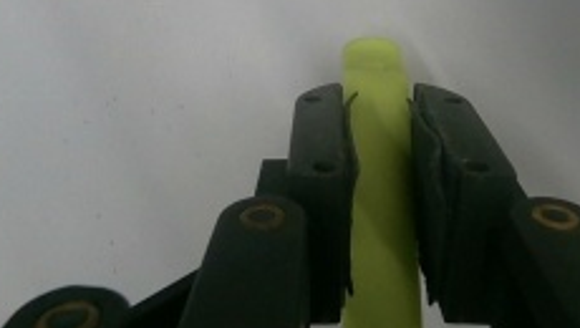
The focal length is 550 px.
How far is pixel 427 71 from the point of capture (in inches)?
5.32

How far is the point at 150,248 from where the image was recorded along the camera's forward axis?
0.494 ft

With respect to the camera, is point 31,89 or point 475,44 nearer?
point 475,44

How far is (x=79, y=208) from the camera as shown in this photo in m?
0.155

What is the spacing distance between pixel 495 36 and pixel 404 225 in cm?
6.6

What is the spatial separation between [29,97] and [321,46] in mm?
84

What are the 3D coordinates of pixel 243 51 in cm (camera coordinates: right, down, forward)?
(-1.2, -3.0, 14.6)

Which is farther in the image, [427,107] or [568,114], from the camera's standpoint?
[568,114]

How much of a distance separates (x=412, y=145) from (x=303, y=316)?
0.043 metres

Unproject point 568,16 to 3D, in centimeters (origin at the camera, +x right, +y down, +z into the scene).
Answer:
(6.9, -3.6, 12.7)

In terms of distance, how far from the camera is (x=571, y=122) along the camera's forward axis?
0.418 ft

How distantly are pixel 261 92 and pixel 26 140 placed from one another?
68 mm

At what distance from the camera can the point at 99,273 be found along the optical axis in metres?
0.153

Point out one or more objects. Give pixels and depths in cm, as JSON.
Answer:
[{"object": "yellow-green strip", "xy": [382, 195], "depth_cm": 9.3}]

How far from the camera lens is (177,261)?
0.149 m

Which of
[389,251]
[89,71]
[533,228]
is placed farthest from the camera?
[89,71]

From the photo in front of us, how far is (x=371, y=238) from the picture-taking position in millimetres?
92

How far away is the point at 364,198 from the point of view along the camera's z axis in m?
0.094
